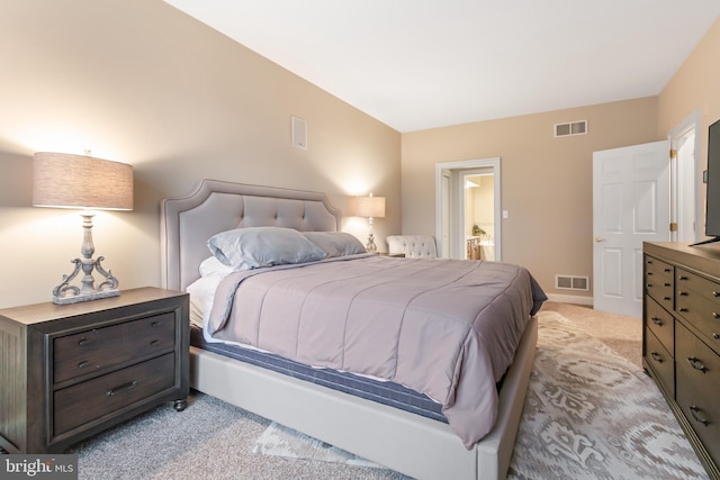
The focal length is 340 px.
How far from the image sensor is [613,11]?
248cm

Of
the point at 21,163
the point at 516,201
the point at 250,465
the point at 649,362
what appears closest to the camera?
the point at 250,465

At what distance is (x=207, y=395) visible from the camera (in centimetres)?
213

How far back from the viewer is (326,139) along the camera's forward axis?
3.96m

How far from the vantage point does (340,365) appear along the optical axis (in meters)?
1.50

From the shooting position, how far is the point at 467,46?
296 centimetres

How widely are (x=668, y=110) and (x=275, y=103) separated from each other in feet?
13.8

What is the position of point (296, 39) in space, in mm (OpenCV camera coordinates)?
(-527, -1662, 2848)

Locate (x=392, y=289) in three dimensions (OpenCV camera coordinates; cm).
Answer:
(15, 24, 165)

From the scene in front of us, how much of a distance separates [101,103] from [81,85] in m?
0.12

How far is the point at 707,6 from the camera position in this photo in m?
2.43

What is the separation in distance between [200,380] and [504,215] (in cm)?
441

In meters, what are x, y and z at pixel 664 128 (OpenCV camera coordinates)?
(3.45, -1.26, 3.89)

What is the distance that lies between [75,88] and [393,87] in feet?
9.36

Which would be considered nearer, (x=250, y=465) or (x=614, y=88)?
(x=250, y=465)

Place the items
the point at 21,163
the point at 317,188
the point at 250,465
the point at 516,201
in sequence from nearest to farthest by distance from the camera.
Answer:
the point at 250,465
the point at 21,163
the point at 317,188
the point at 516,201

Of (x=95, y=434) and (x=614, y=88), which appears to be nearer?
(x=95, y=434)

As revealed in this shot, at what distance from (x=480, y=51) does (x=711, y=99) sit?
182cm

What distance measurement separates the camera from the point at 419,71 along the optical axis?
11.3 ft

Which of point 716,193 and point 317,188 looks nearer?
point 716,193

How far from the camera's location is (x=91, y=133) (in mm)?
2029

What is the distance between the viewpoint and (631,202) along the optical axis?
12.8ft

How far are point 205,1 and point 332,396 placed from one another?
104 inches
